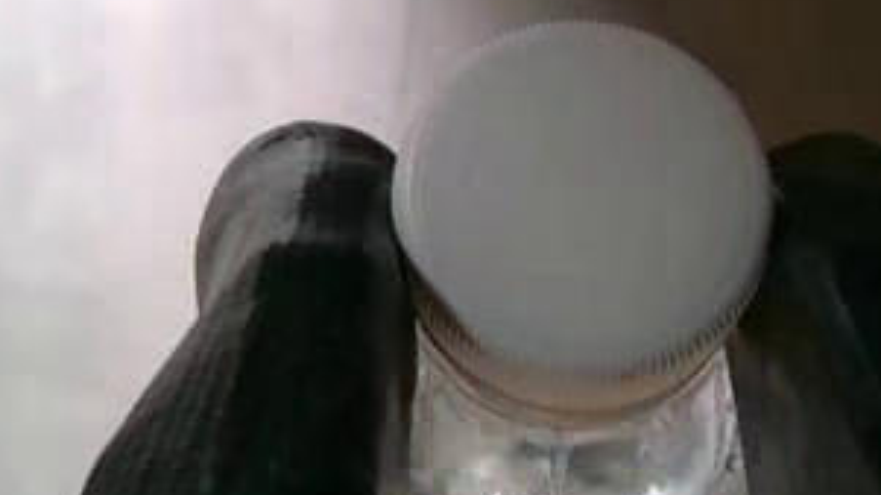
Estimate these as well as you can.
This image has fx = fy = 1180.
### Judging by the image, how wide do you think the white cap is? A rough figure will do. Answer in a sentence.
The white cap has a width of 3 cm.

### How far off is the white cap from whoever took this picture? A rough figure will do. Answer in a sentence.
The z-distance from the camera to the white cap is 9 cm.

